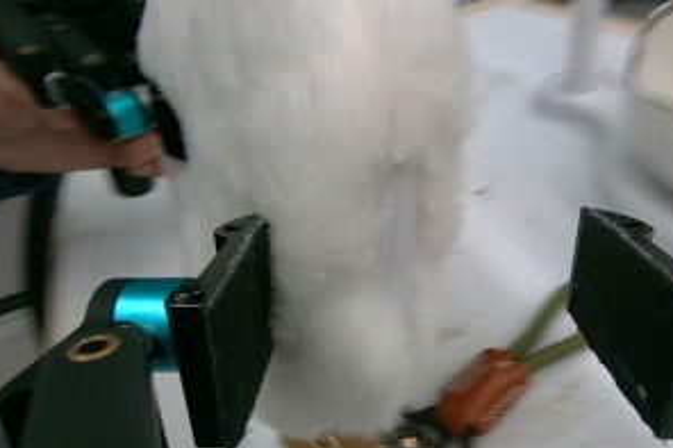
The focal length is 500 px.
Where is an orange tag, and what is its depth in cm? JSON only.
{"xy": [487, 385], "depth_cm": 18.9}
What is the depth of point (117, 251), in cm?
33.4
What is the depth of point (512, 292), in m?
0.24
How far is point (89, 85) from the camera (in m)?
0.19
